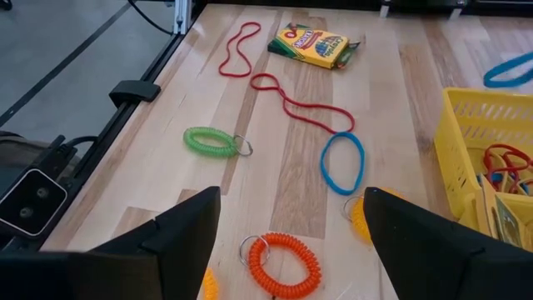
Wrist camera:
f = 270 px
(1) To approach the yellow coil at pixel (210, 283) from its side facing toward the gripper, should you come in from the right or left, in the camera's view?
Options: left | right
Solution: right
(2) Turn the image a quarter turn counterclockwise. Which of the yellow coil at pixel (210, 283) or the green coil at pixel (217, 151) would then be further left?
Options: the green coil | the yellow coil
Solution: the green coil
